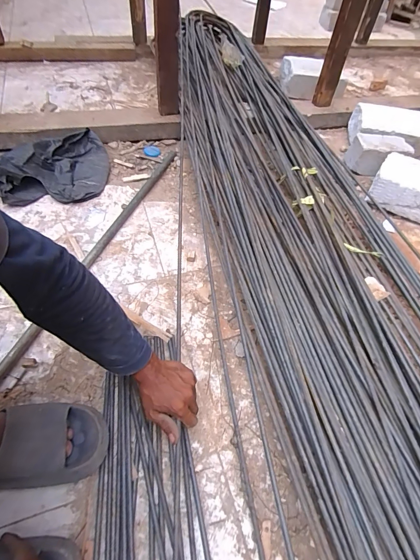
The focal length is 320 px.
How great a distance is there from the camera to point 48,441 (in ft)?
1.60

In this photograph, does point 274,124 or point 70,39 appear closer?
point 274,124

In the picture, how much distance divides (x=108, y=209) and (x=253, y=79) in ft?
2.86

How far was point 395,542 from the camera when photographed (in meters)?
0.42

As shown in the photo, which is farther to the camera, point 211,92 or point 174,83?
point 211,92

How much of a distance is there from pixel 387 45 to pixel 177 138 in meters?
1.85

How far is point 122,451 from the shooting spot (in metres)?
0.53

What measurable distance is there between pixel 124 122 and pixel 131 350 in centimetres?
91.2

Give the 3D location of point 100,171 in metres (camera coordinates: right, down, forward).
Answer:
(-0.345, -0.340, 1.027)

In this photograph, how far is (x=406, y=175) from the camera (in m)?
0.93

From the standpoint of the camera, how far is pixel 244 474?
1.722ft

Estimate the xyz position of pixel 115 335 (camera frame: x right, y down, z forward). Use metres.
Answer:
(-0.139, 0.083, 0.478)

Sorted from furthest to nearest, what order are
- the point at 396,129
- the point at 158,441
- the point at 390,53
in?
the point at 390,53 > the point at 396,129 > the point at 158,441

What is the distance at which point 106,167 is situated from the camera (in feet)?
3.42

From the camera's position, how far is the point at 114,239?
0.85 m

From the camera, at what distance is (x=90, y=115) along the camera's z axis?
111.8 centimetres

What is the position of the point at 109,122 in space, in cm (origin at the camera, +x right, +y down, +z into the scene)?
(-33.7, -53.3, 110.2)

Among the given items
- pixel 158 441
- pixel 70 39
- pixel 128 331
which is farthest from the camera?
pixel 70 39

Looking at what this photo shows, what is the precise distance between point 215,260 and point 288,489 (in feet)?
1.69

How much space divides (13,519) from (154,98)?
56.76 inches

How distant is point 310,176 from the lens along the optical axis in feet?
2.95

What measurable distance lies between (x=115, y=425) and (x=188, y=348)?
0.20 meters

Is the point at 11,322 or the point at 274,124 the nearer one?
the point at 11,322
